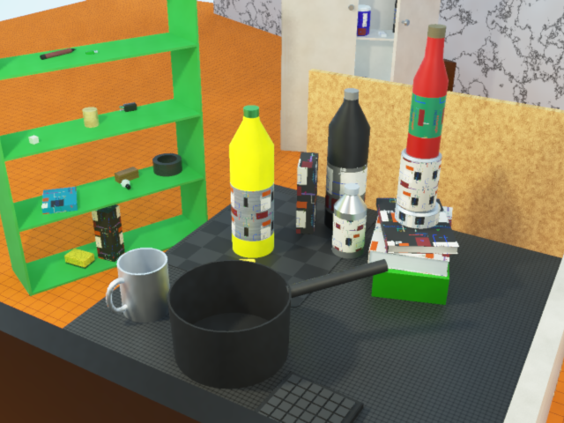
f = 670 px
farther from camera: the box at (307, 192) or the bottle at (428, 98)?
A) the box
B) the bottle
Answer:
A
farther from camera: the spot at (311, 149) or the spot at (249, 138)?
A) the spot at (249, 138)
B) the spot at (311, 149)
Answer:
B
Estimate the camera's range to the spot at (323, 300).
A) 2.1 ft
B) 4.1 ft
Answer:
B
